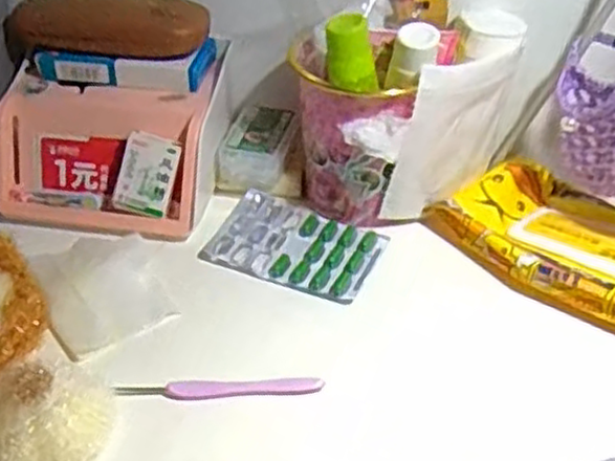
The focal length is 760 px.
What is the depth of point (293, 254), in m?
0.562
